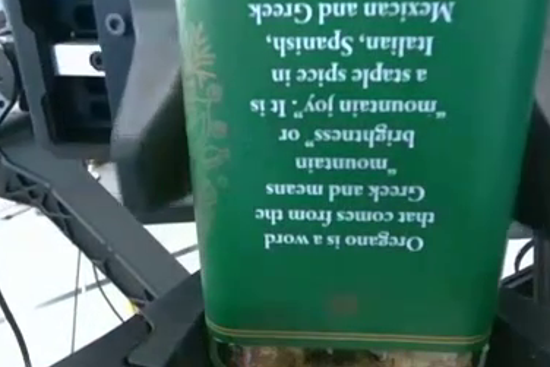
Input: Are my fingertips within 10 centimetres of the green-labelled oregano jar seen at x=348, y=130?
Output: Yes.
